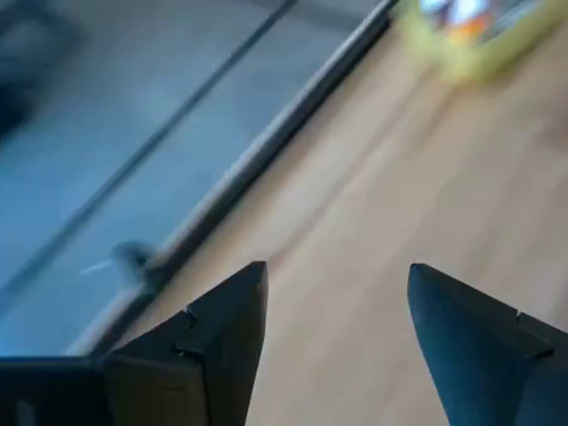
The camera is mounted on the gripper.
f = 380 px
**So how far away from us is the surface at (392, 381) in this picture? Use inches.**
12.7 in

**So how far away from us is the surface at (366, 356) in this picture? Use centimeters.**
34.1 cm

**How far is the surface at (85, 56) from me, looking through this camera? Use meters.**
2.630 m

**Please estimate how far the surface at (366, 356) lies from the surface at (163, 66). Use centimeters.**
229.7 cm

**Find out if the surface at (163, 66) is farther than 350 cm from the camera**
no

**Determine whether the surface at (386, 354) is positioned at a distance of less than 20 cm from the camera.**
no

